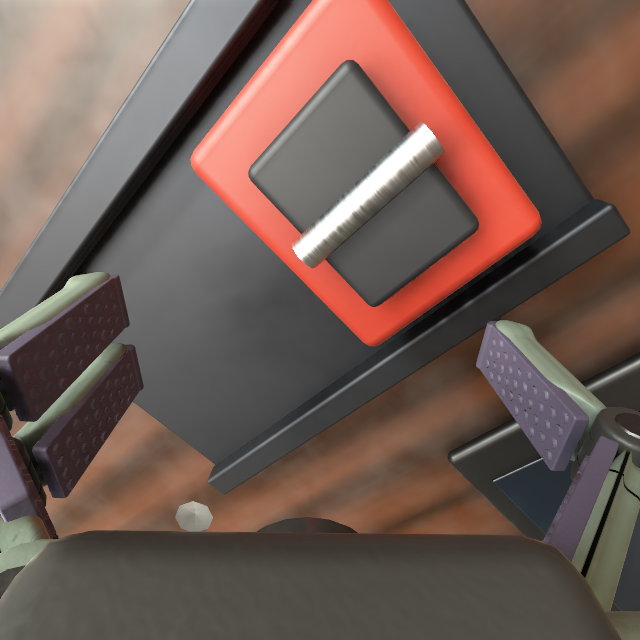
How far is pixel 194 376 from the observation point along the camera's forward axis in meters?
0.21

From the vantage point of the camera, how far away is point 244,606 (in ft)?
0.06

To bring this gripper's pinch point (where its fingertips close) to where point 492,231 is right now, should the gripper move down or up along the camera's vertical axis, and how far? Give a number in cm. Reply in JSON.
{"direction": "up", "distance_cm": 3.3}

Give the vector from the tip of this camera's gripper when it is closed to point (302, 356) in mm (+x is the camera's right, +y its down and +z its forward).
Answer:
(-5, 12, 62)

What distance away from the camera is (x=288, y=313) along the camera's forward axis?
0.604 feet

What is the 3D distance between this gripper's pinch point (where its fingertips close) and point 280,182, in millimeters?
53

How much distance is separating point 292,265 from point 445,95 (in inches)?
2.55

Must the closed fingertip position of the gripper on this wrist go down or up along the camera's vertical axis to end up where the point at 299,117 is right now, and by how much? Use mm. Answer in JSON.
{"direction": "up", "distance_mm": 58}

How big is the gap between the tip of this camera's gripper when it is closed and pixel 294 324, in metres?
0.06

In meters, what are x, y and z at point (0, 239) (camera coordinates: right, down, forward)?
(-0.160, -0.040, 0.191)

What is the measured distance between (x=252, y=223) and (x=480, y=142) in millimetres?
71

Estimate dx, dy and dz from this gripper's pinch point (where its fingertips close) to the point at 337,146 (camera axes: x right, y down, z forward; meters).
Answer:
(0.008, -0.051, -0.033)

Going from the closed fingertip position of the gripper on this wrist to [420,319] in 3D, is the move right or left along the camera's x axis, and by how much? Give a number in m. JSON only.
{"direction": "right", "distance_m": 0.050}

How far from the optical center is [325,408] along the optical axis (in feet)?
0.63

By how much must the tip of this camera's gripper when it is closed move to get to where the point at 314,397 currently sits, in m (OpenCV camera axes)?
(0.001, 0.034, 0.069)

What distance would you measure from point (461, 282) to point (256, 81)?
0.278 feet

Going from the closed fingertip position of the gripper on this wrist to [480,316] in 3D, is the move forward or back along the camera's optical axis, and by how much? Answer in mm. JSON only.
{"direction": "forward", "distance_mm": 27}

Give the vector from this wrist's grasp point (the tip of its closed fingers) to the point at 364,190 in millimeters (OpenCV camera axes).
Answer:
(15, -40, -33)

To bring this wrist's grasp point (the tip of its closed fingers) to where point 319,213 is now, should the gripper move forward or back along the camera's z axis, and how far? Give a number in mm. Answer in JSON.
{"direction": "back", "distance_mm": 25}

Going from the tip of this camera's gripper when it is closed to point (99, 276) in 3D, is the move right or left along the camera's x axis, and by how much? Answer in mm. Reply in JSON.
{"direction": "left", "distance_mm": 62}
